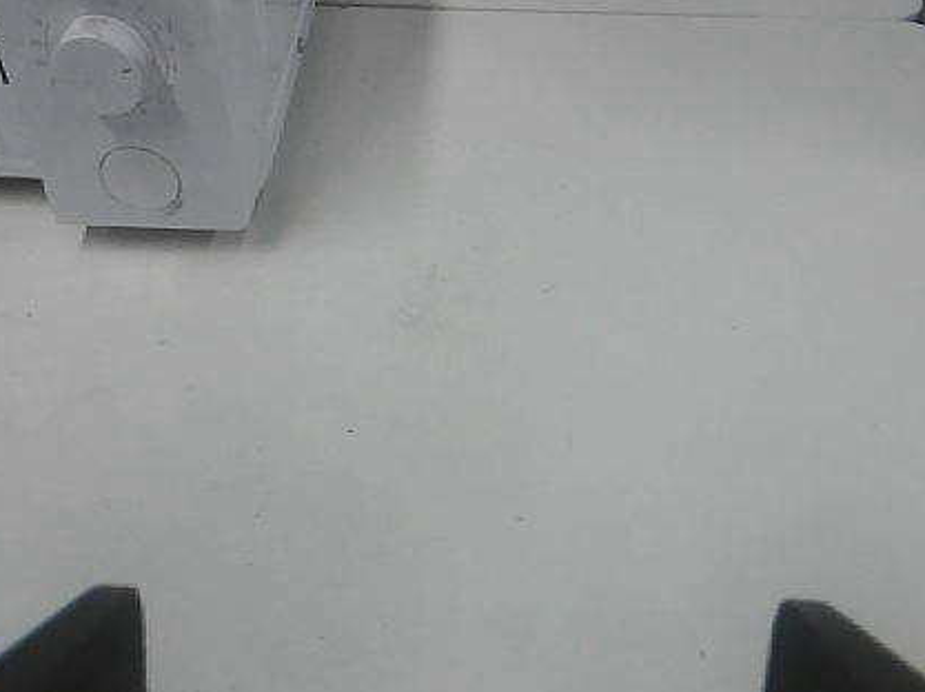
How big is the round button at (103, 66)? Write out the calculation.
True span ≈ 3.8 cm
Endpoints: (80, 102), (131, 26)
Apparent span = √((131 - 80)² + (102 - 26)²) = 92 px
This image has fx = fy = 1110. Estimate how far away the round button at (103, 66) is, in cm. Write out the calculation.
Depth = focal length × true span / apparent span = 1110 × 3.8 / 92 = 45.8 cm
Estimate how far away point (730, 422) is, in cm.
47.0
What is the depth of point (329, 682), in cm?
38.9
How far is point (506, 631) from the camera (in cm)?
40.2
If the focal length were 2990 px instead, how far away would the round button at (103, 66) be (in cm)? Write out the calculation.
Depth = focal length × true span / apparent span = 2990 × 3.8 / 92 = 123.5 cm
